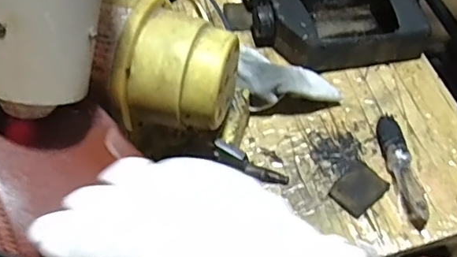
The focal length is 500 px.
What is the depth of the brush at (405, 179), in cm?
57.9
